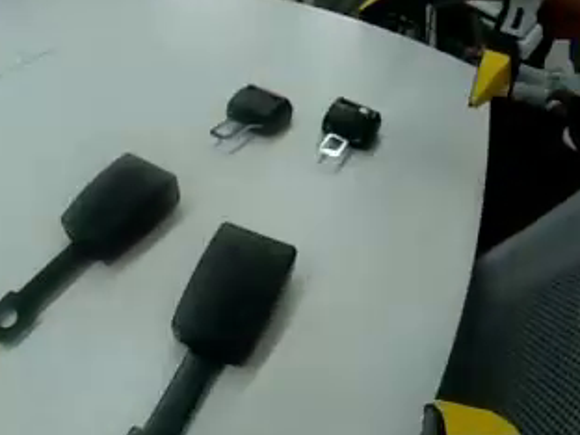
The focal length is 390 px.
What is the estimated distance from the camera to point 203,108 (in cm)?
37.3

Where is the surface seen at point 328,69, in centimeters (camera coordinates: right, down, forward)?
(5.6, -19.1, 49.2)

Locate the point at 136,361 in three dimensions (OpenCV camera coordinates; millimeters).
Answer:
(-80, 79, 191)

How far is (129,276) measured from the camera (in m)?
0.227

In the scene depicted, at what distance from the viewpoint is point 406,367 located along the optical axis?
0.224 metres

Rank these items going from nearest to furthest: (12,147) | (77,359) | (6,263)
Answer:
1. (77,359)
2. (6,263)
3. (12,147)

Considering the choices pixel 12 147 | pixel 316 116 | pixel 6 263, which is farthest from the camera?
pixel 316 116

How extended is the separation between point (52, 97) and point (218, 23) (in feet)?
1.031

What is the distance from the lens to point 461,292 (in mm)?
274

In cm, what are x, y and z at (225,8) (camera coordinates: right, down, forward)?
(-9.9, -37.6, 63.3)

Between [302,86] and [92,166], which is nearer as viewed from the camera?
[92,166]

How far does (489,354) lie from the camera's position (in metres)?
0.231

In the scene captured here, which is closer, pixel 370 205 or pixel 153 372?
pixel 153 372

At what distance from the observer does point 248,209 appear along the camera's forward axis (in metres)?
0.288

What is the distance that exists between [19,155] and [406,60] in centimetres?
56.2

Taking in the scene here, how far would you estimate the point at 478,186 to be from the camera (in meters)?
0.373

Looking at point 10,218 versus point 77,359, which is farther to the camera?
point 10,218

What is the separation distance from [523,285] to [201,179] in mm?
251

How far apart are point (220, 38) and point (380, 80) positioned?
23.1 cm

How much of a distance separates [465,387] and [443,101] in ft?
1.281

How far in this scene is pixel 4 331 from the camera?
0.174 metres

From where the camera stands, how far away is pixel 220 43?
1.642 feet

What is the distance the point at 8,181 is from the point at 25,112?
0.112 meters
